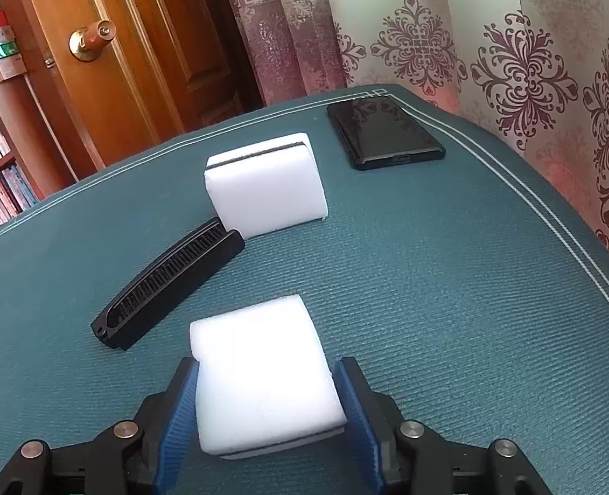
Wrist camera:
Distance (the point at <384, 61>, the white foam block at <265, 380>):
453 mm
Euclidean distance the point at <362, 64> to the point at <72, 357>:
473 mm
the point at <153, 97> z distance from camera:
581 mm
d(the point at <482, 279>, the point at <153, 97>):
670 mm
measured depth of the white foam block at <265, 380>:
105 mm
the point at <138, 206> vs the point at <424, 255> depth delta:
116 mm
